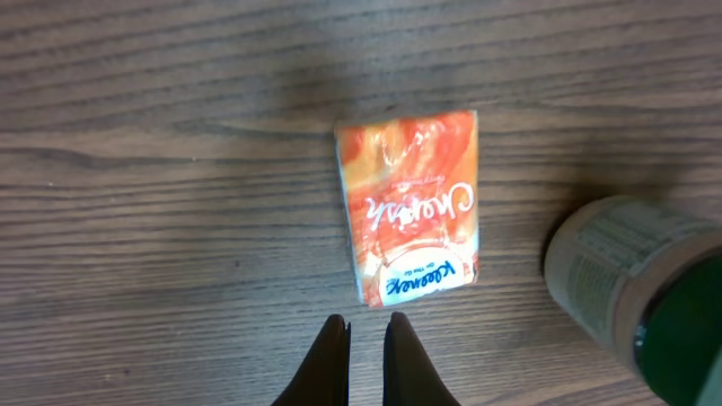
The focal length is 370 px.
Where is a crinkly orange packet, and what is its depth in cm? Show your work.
Pixel: (407, 157)
Opposite edges: (349, 218), (476, 199)
Apparent size = √((476 - 349)² + (218 - 199)²) = 128 px
Real size ≈ 5.0 cm
Distance = focal length × real size / apparent size = 370 × 5.0 / 128 = 14.5 cm
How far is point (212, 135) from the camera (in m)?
0.149
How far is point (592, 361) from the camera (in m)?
0.209
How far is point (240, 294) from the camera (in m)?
0.172
